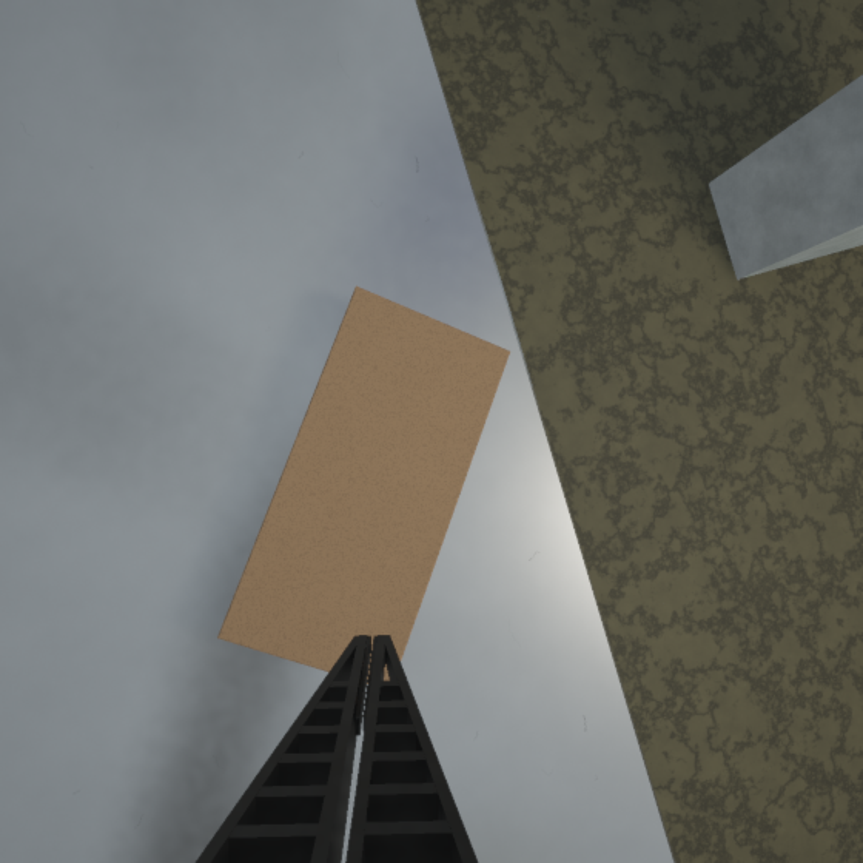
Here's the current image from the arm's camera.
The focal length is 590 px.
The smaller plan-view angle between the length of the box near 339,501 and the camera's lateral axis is 70 deg.
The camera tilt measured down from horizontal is 78 deg.
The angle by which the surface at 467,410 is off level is 0 deg.
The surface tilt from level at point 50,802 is 0 deg.
